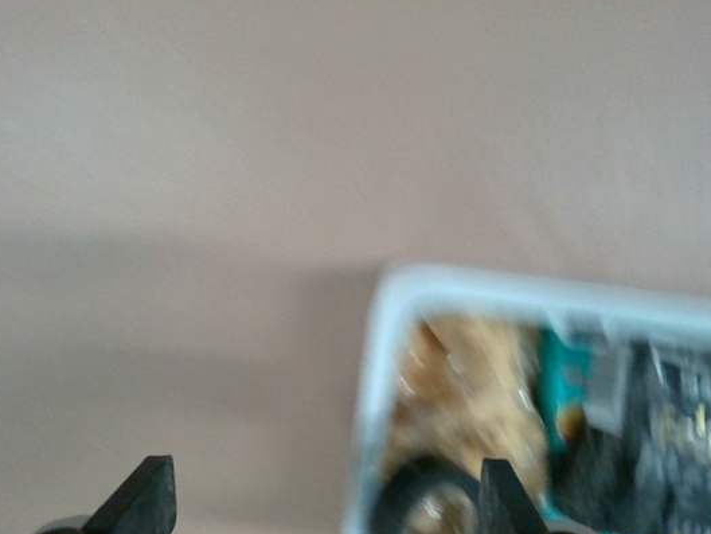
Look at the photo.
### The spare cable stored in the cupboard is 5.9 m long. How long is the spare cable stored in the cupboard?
5.9 m

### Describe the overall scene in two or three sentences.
A pale, open-topped container filled with assorted items sits at the lower right on a plain beige surface. Inside are a shiny brownish package, a teal item, a black ring-shaped object and some dark items. The image is blurry, and two dark gripper fingers show at the bottom edge.

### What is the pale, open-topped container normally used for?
Holding and storing items

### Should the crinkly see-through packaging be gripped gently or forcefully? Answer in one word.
Gently

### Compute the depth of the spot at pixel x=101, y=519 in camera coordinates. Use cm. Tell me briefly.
I'd estimate 11.4 centimeters.

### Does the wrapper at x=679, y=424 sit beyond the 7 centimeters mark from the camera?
yes

